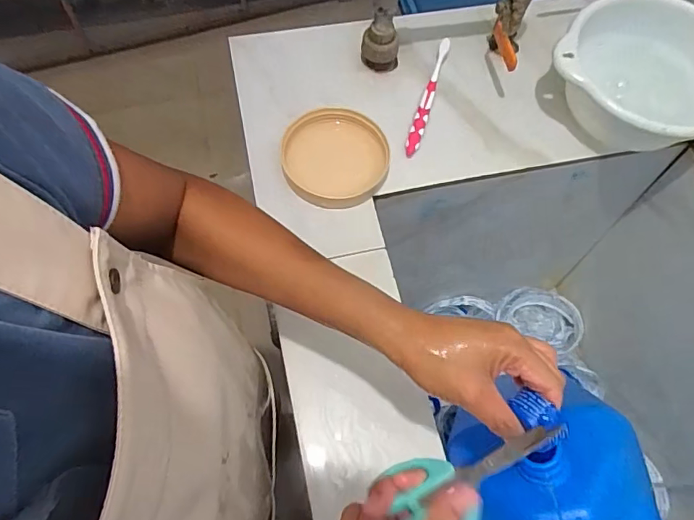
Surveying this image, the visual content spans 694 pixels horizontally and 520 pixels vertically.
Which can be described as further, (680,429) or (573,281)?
(573,281)

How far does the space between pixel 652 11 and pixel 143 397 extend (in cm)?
68.1

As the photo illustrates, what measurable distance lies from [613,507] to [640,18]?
0.541m

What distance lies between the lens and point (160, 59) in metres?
1.635

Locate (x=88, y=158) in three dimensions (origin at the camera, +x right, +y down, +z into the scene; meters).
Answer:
(-0.139, -0.055, 0.267)

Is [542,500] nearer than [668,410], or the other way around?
[542,500]

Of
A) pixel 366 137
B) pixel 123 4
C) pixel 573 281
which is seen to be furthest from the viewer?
pixel 123 4

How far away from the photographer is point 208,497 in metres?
0.280

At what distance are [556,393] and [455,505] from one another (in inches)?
3.99

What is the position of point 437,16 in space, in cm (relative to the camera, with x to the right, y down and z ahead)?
(12.3, -33.2, 67.7)

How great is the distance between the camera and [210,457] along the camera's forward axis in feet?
0.938

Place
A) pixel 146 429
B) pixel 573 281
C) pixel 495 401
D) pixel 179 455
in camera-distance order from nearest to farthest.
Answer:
pixel 146 429 < pixel 179 455 < pixel 495 401 < pixel 573 281

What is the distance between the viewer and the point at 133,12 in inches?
65.24

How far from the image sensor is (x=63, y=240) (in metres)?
0.221

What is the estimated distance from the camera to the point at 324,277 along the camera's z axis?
0.355 meters

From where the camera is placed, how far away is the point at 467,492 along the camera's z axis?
10.39 inches

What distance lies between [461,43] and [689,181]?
34.0 centimetres

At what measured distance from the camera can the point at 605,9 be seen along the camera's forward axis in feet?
1.959

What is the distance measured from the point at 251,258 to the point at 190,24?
1689 millimetres

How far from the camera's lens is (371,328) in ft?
1.107

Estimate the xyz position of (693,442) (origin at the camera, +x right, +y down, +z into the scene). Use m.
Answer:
(0.469, 0.248, 0.673)

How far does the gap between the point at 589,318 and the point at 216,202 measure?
717mm

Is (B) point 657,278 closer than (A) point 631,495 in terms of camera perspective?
No
